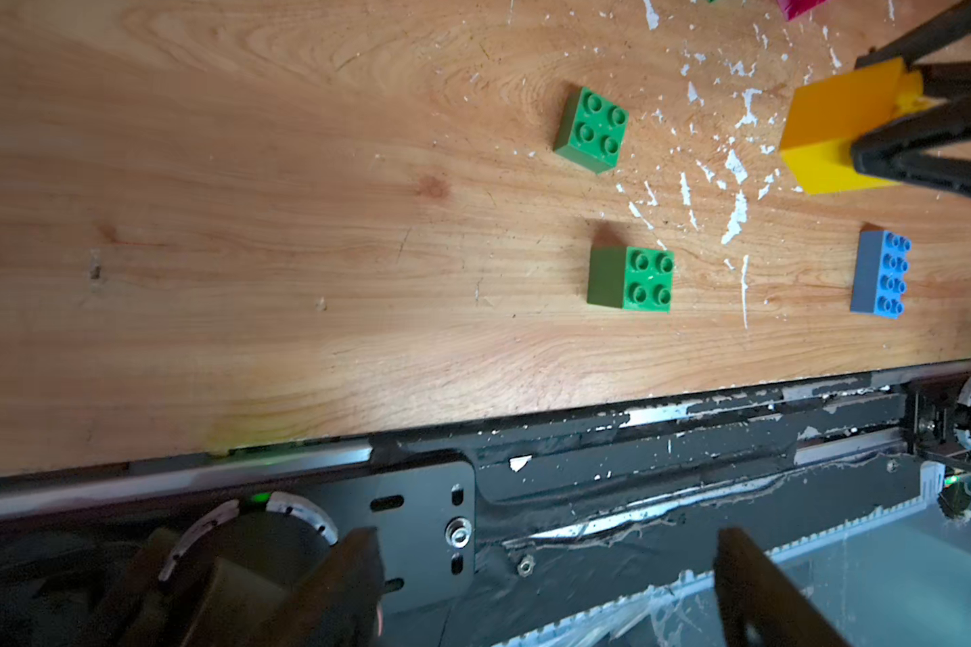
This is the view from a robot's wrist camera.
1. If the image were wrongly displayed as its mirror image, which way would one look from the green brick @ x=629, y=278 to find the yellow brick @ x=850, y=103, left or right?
left
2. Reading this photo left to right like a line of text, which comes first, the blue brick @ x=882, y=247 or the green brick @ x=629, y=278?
the green brick
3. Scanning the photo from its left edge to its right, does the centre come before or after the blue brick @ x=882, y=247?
before
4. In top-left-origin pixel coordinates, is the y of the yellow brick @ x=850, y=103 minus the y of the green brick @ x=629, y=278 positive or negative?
negative
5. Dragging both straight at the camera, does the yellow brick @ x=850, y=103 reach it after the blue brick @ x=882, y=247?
no
